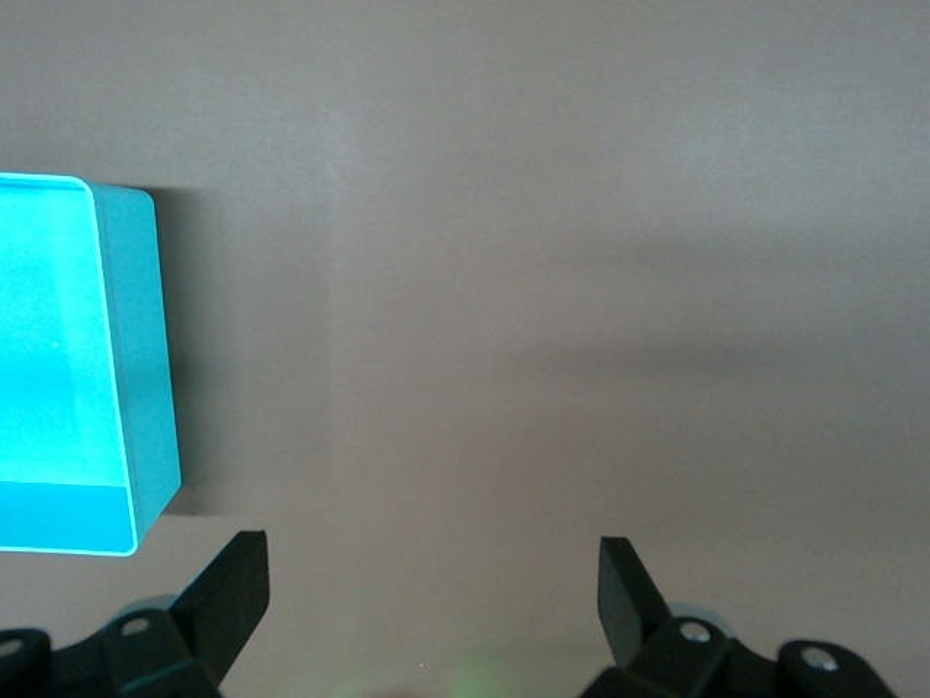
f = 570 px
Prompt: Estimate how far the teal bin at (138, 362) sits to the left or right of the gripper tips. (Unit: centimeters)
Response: Roughly 27.9 cm to the left for the teal bin at (138, 362).

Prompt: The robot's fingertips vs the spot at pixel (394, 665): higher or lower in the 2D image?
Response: In the 2D image, the robot's fingertips appear higher than the spot at pixel (394, 665).

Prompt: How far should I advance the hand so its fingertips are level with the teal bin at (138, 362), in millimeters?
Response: Approximately 327 mm.

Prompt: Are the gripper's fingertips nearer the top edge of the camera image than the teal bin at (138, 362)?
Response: No.

